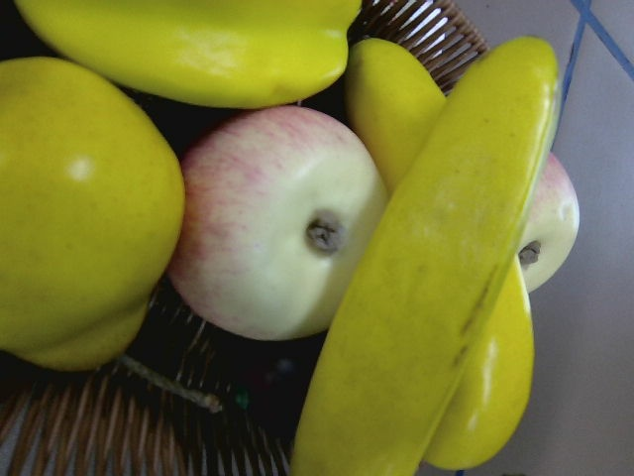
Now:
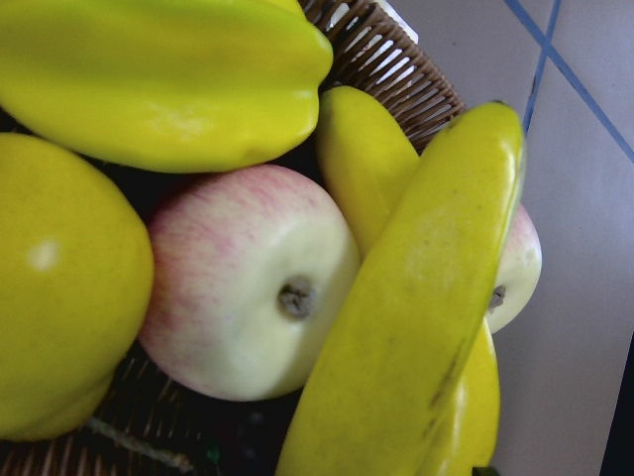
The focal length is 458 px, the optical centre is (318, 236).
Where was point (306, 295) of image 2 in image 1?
[335, 230]
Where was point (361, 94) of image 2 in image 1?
[391, 44]
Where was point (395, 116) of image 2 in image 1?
[426, 73]
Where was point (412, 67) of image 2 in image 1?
[444, 19]
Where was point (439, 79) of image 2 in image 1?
[471, 32]
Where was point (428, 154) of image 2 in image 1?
[460, 85]
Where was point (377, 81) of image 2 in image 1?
[408, 36]
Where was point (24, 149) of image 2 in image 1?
[61, 69]
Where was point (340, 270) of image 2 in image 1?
[369, 207]
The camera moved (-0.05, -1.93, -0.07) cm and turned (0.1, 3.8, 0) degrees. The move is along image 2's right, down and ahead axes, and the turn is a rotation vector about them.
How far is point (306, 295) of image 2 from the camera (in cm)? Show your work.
Same point in image 1: (335, 230)
Lens distortion: small
With the camera's turn undone = (335, 230) rotated by (-0.1, -3.8, 0) degrees = (305, 231)
Disparity in y = 231 - 295 = -64 px
Pixels from centre = 231 - 236 = -5 px
Depth = (focal length * move down - pixels from centre * move ahead) / disparity = (458 * (-1.93) - (-5) * (-0.07)) / (-64) = (-883.94 - 0.35) / (-64) = -884.29 / (-64) = 13.8 cm
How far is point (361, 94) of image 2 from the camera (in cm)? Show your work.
Same point in image 1: (391, 44)
Lens distortion: small
With the camera's turn undone = (391, 44) rotated by (-0.1, -3.8, 0) degrees = (360, 47)
Disparity in y = 47 - 94 = -47 px
Pixels from centre = 47 - 236 = -189 px
Depth = (focal length * move down - pixels from centre * move ahead) / disparity = (458 * (-1.93) - (-189) * (-0.07)) / (-47) = (-883.94 - 13.23) / (-47) = -897.17 / (-47) = 19.1 cm
